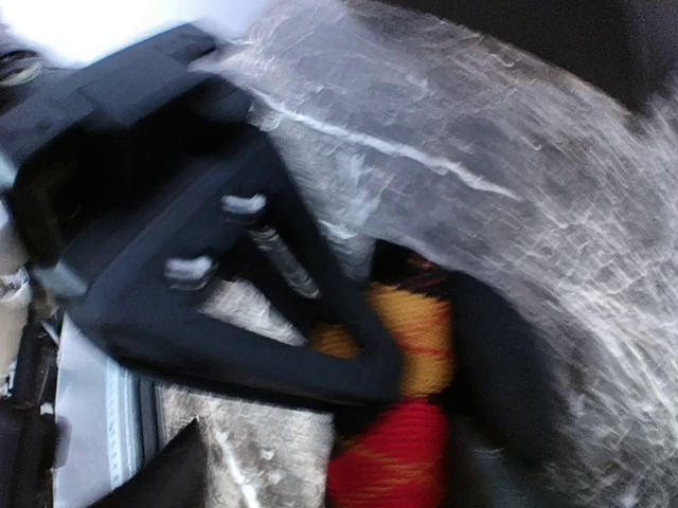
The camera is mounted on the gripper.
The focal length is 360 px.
Depth to pixel (243,384), please. (in mm)
Answer: approximately 76 mm
Please tell me the depth of pixel (286,259) as seen from the camera. (in mm)
Answer: approximately 106 mm
am i right that pixel (154,16) is further from camera than pixel (471,96)
Yes or no?
Answer: yes
Camera-to-pixel (218,409) range? (in mm)
Answer: approximately 180 mm
For the log: distance between pixel (154,16) and pixel (542,58)? (in mm)
Answer: approximately 596 mm
distance from camera to pixel (325,286)? (in mm)
Answer: approximately 100 mm
